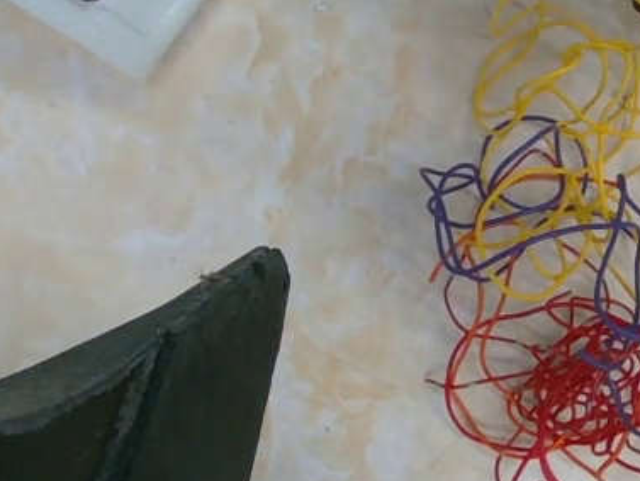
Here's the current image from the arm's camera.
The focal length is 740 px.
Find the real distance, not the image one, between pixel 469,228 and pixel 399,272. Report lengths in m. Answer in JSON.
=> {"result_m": 0.033}
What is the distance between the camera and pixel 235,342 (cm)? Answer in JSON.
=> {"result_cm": 12.5}
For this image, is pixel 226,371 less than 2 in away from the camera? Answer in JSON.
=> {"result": false}
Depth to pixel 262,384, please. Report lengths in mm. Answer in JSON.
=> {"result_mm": 140}
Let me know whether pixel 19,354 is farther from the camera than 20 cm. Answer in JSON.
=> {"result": true}
